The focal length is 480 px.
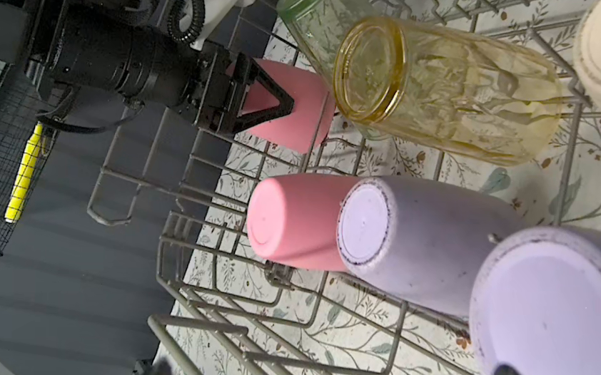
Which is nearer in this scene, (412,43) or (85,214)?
(412,43)

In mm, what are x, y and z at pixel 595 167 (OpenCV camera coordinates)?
(204, -14, 319)

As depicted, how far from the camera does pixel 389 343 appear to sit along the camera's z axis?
17.05 inches

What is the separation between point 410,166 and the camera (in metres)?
0.473

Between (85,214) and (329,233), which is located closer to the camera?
(329,233)

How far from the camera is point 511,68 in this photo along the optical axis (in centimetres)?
27.8

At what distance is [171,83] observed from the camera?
1.284 ft

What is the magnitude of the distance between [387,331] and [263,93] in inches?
8.87

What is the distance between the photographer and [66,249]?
810mm

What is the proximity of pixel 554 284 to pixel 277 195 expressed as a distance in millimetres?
239

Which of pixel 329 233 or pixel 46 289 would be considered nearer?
pixel 329 233

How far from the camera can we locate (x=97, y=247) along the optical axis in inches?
32.81

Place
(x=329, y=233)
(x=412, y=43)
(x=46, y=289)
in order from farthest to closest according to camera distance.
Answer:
1. (x=46, y=289)
2. (x=329, y=233)
3. (x=412, y=43)

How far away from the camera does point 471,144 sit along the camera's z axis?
0.292 metres

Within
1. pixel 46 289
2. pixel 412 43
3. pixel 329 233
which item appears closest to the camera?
pixel 412 43

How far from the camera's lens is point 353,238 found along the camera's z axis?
0.276 meters

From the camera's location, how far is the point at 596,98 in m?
0.187

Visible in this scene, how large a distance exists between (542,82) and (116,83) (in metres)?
0.306

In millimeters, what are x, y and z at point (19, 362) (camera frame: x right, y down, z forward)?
(-418, 238, 794)

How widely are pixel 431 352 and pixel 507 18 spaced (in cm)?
28.3

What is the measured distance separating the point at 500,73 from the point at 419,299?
131mm

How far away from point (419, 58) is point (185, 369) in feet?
0.627

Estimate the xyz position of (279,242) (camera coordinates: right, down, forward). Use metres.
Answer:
(-0.014, 0.035, 0.362)
